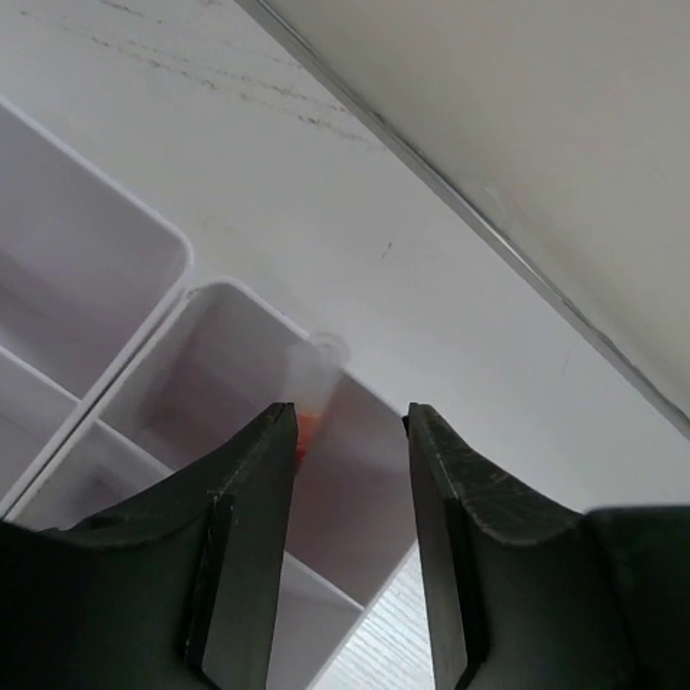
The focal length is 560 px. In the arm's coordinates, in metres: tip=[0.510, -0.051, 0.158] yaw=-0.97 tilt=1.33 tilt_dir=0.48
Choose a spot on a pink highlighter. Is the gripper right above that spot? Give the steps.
Pink highlighter: pixel (316, 360)
Spot straight below the gripper: (232, 494)
Offset right in the picture ≈ -0.006 m, after correcting for the viewing angle (in raw pixels, the point is right of the landing spot)
Offset up in the picture ≈ 0.019 m
Picture right, in the arm's axes = (cos(yaw), sin(yaw)) = (cos(-0.97), sin(-0.97)) = (0.565, -0.825)
Picture up, in the arm's axes = (-sin(yaw), cos(yaw)) = (0.825, 0.565)
Move = offset right × picture right + offset up × picture up = -0.006 × (0.565, -0.825) + 0.019 × (0.825, 0.565) = (0.012, 0.016) m
New position = tip + move = (0.510, -0.051) + (0.012, 0.016) = (0.522, -0.035) m
Length of the move = √(0.012² + 0.016²) = 0.02000 m
Lined up (within 0.02 m)? 0.02000 ≥ 0.02, so no
